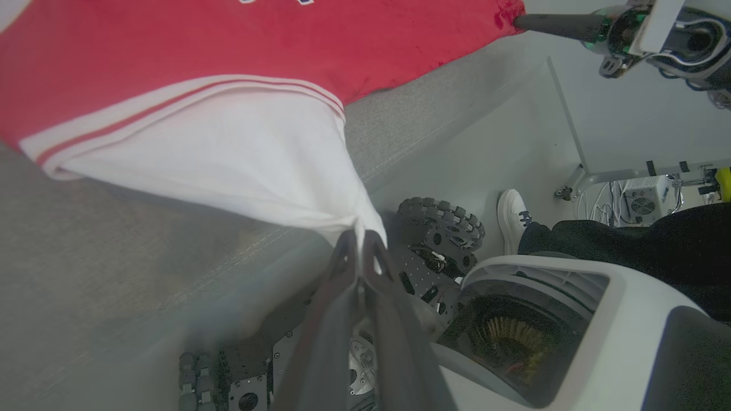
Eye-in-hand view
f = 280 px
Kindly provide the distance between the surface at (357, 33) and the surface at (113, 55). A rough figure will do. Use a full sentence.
Measured in 3D, the distance from the surface at (357, 33) to the surface at (113, 55) is 174 millimeters.

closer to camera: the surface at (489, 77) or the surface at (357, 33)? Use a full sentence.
Weighing the surface at (489, 77) against the surface at (357, 33) for camera distance, the nearer is the surface at (357, 33).

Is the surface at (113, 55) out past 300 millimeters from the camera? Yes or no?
no

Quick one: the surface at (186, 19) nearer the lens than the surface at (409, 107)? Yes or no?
yes

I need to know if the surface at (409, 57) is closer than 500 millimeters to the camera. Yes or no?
yes

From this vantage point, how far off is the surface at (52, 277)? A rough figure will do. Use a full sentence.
From the viewpoint of this photo, the surface at (52, 277) is 142 millimeters away.

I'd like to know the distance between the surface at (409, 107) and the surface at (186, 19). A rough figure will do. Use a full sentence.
The actual distance between the surface at (409, 107) and the surface at (186, 19) is close to 198 millimeters.

